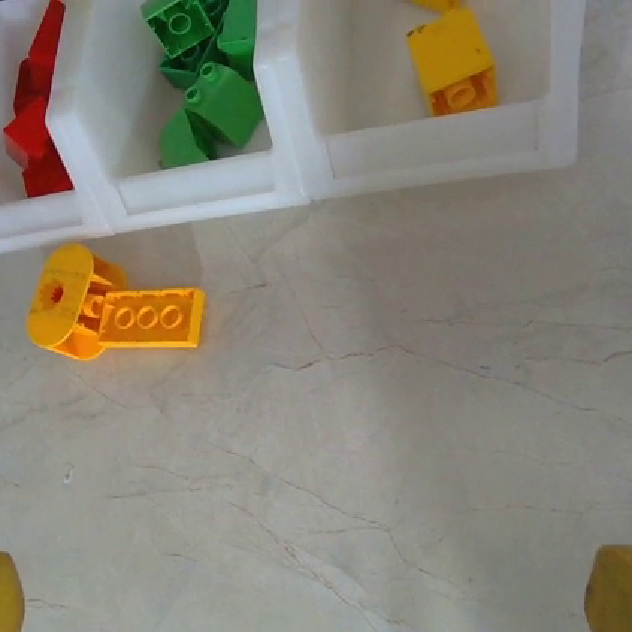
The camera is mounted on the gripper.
Is the direct distance between the containers at 420,150 and the gripper's fingertips at most 17 inches? (yes/no)
yes
Horizontally, relative to the containers at 420,150, is the green legos left or right in the picture?
left
Which way must the orange lego at 453,63 move to be centred horizontally in the photo, right or left?
left
Which vertical direction in the image should the gripper move in to line up with the green legos?
up
